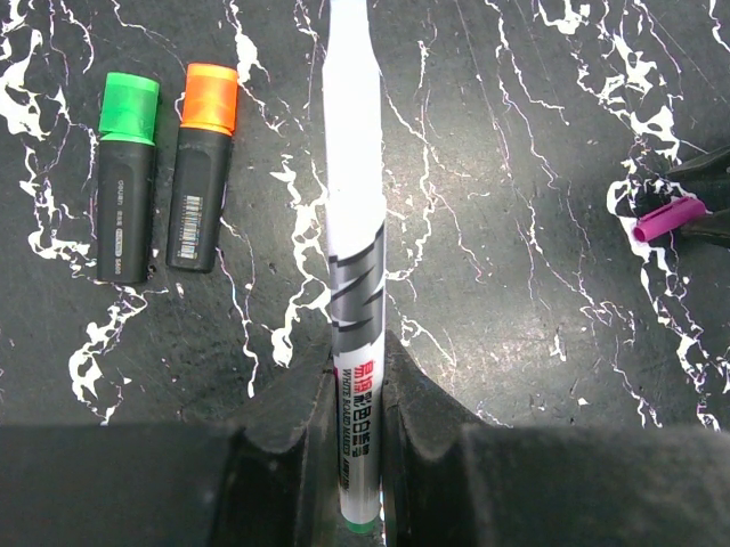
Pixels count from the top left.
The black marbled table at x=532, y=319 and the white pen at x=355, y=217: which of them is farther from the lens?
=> The black marbled table
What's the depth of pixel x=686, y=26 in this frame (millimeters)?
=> Approx. 299 mm
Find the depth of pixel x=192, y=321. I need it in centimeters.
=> Approx. 26.8 cm
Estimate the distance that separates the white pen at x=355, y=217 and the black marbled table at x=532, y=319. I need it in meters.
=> Approx. 0.230 m
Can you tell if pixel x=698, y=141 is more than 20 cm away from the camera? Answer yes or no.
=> Yes
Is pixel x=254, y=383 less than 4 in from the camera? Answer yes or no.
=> No
